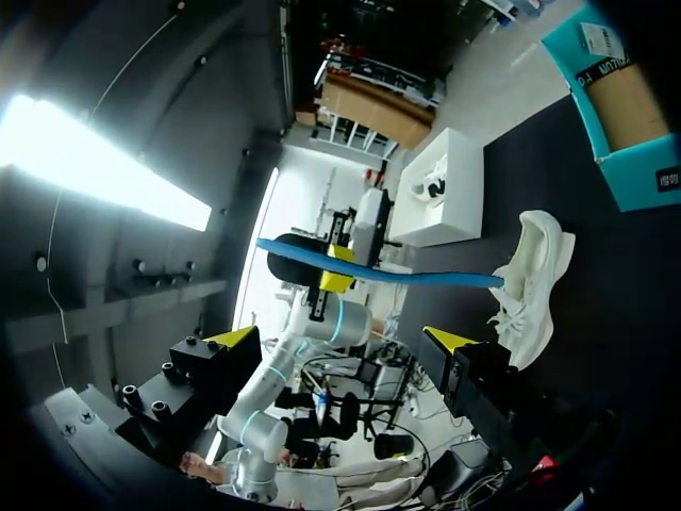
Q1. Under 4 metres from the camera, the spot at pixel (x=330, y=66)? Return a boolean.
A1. True

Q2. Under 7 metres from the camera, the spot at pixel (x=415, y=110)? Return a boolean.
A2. True

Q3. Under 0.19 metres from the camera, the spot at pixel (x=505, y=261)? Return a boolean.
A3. False

